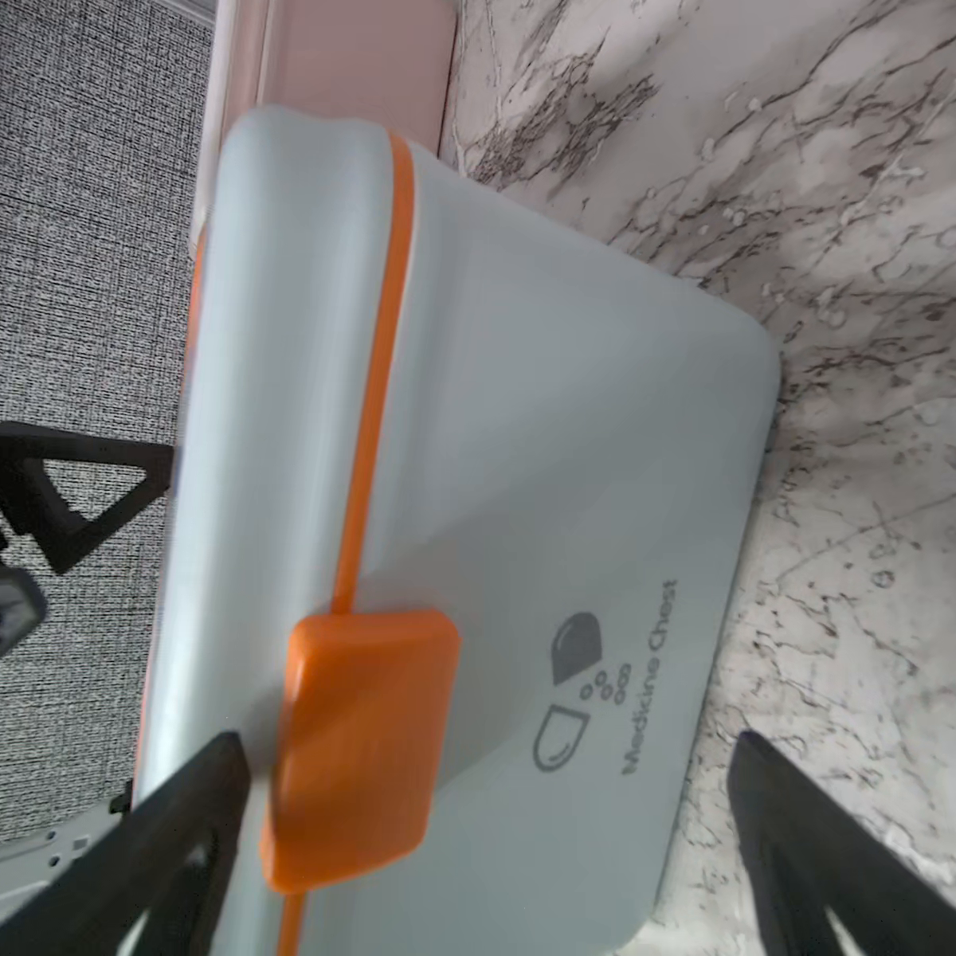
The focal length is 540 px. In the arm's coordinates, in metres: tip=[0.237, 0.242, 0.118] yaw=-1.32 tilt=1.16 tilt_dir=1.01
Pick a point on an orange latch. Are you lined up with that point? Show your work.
Orange latch: at (360, 743)
Spot straight below the gripper: (815, 716)
Offset right in the image ~ -0.013 m
Offset up in the image ~ 0.004 m
Image right, in the arm's axes = (cos(yaw), sin(yaw)) = (cos(-1.32), sin(-1.32)) = (0.248, -0.969)
Image up, in the arm's axes = (-sin(yaw), cos(yaw)) = (0.969, 0.248)
Move = offset right * image right + offset up * image up = -0.013 * (0.248, -0.969) + 0.004 * (0.969, 0.248) = (0.001, 0.014) m
Target = tip + move = (0.237, 0.242) + (0.001, 0.014) = (0.238, 0.256) m
Length of the move = sqrt(0.001**2 + 0.014**2) = 0.014 m
Lined up (within 0.02 m)? 0.014 < 0.02, so yes
